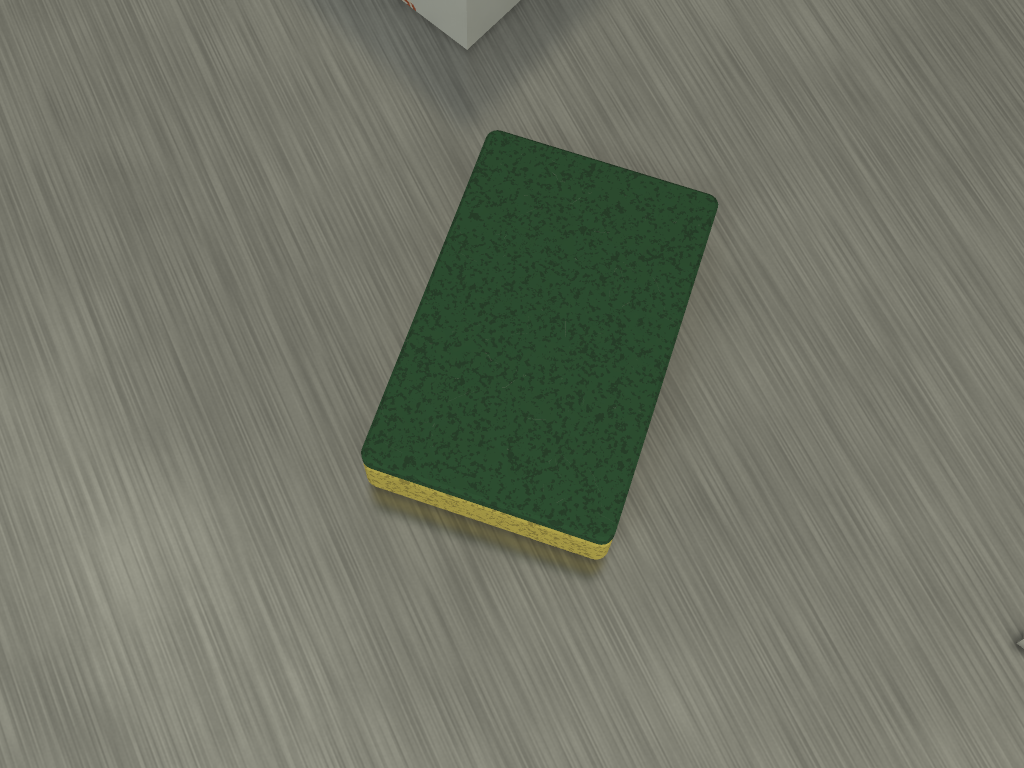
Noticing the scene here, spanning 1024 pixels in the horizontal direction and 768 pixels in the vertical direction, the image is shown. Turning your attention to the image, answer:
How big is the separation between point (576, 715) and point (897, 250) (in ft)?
0.594

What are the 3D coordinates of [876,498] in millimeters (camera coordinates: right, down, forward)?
(109, 34, 385)

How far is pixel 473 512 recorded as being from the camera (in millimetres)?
370

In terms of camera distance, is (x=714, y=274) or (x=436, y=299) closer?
(x=436, y=299)

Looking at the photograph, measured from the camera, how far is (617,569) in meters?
0.375

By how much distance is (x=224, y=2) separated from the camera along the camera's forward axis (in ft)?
1.453

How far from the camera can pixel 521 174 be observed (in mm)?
394

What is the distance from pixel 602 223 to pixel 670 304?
0.108 feet

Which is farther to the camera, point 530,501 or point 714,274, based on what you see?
point 714,274

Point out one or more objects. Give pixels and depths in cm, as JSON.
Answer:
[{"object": "sponge", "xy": [541, 344], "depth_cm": 37.3}]

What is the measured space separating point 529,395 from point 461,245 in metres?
0.052

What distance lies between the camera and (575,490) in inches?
14.09

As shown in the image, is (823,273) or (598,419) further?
(823,273)

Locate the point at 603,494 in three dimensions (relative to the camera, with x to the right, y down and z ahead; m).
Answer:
(0.025, 0.031, 0.358)

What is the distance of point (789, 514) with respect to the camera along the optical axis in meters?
0.383

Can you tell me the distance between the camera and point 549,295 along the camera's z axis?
0.379m

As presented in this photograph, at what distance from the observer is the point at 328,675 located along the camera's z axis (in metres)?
0.362

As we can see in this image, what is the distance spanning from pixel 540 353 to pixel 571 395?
1.6cm
